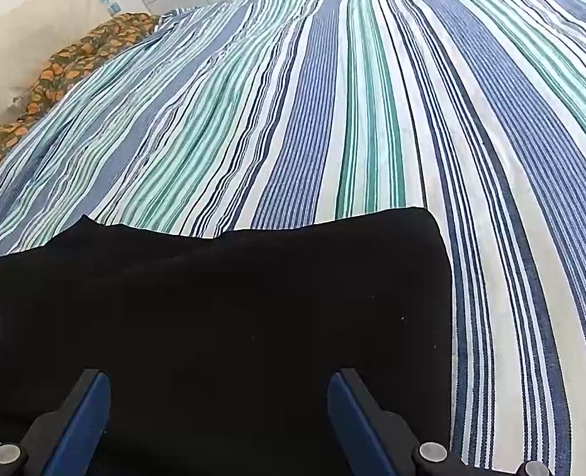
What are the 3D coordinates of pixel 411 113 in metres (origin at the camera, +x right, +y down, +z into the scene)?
(0.110, -0.111, 0.325)

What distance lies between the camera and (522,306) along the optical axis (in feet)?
0.529

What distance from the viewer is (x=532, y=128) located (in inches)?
9.83

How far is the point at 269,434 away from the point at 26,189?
2.535 ft

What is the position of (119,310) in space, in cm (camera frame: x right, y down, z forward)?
(-12.5, 5.2, 25.7)

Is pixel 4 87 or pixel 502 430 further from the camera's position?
pixel 4 87

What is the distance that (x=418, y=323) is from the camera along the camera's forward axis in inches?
6.40

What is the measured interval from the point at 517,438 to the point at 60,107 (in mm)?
1096

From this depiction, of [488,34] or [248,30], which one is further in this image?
[248,30]

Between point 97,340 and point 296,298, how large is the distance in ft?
0.504

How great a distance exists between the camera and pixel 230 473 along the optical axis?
140mm

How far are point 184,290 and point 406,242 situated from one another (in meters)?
0.138

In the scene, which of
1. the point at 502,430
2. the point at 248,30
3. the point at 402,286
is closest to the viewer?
the point at 502,430

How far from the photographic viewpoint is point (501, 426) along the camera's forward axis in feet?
0.413

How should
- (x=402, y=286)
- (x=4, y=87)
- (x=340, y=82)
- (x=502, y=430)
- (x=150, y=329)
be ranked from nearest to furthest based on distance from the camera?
1. (x=502, y=430)
2. (x=402, y=286)
3. (x=150, y=329)
4. (x=340, y=82)
5. (x=4, y=87)

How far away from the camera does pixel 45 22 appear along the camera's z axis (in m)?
1.142

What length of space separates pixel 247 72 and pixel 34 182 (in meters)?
0.500

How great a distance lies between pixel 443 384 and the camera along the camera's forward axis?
141 mm

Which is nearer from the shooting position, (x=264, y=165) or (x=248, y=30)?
(x=264, y=165)

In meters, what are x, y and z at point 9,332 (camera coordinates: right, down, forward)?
(-0.276, 0.090, 0.297)

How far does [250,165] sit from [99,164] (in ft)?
1.060

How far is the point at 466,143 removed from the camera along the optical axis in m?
0.269

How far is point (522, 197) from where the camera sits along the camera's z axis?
21.0cm
